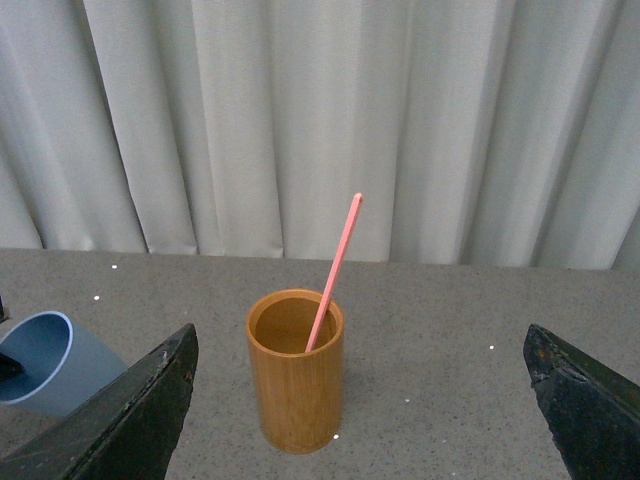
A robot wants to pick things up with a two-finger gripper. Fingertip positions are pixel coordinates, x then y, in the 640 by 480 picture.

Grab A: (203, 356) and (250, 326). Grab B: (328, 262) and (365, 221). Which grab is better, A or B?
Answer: B

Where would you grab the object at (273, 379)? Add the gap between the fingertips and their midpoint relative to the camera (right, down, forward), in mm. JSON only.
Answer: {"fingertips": [[242, 339], [348, 340]], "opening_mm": 90, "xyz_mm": [-21, 81, 338]}

